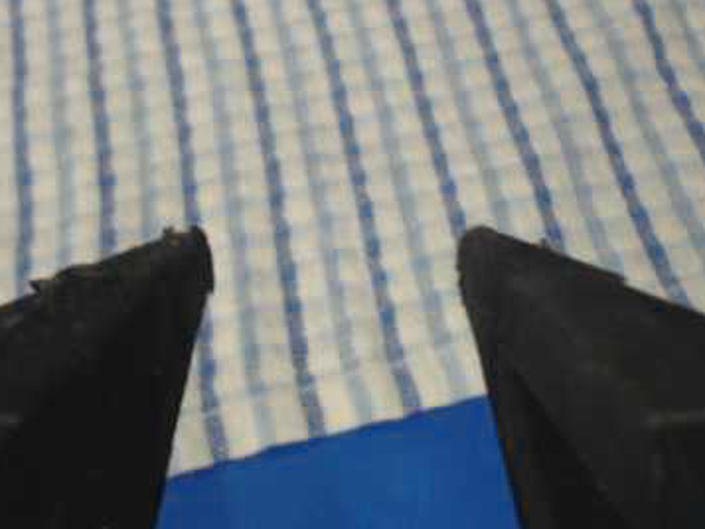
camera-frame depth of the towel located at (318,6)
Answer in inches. Its depth is about 17.8 inches.
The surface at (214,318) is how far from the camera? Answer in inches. 14.7 inches or so.
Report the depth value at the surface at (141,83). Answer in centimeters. It's about 43.7 centimeters away.
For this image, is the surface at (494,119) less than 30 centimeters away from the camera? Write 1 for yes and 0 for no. 0
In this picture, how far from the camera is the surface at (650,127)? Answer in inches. About 15.9 inches.
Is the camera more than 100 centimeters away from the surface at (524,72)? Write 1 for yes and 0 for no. 0
